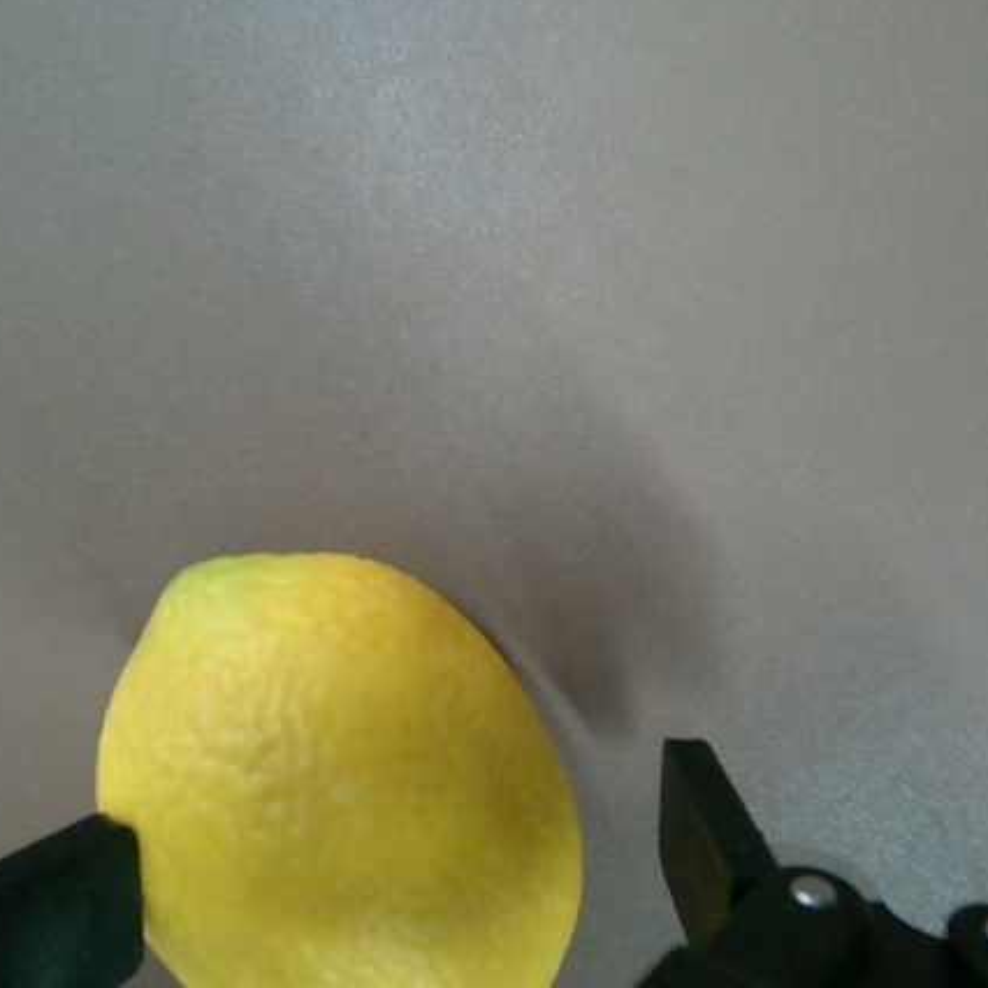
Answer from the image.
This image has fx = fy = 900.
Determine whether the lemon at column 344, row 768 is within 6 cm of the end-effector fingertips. yep
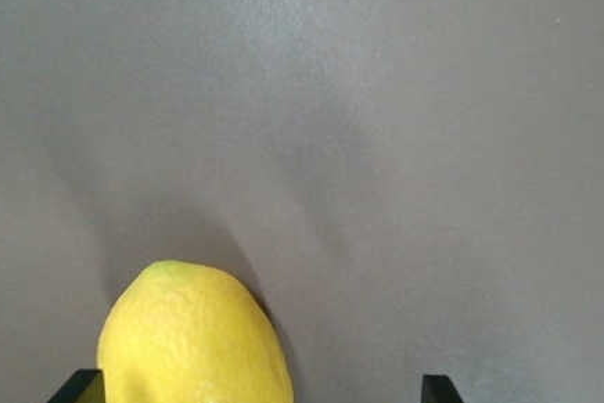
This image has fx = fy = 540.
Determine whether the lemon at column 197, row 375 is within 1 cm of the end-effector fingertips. nope
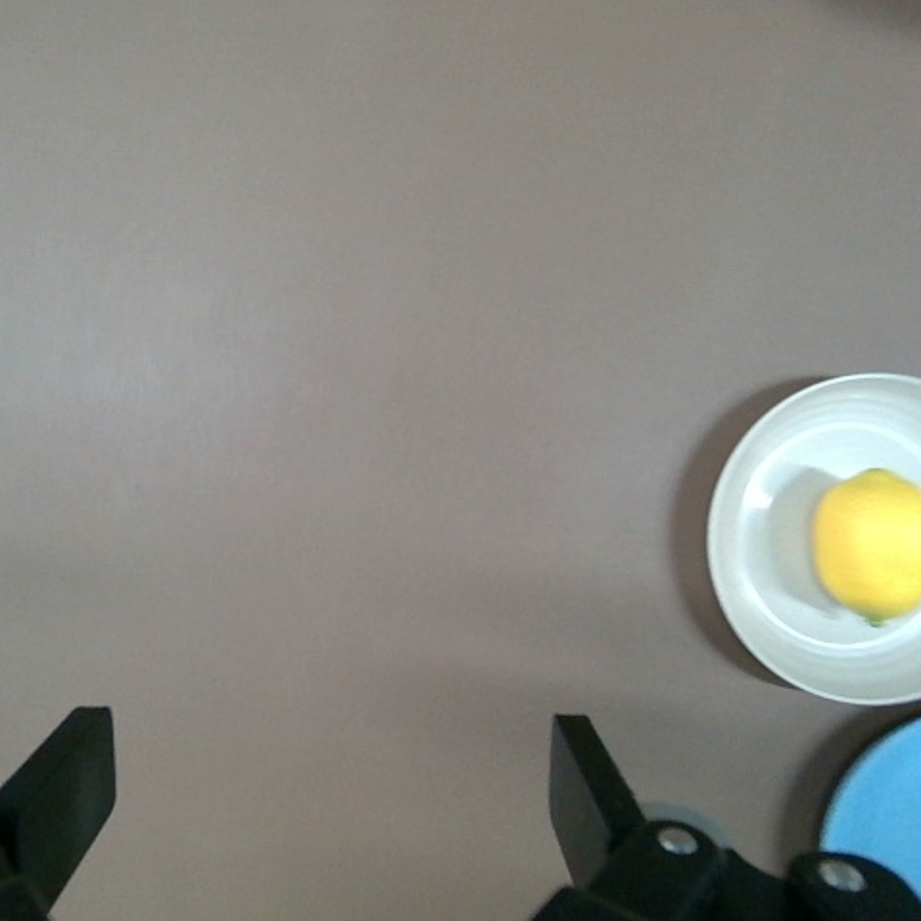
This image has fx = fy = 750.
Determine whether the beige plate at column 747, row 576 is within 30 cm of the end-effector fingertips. nope
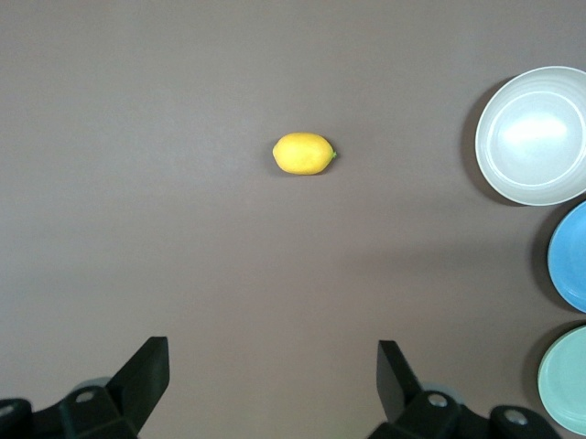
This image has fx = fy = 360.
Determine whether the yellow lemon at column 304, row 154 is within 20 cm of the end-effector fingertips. nope
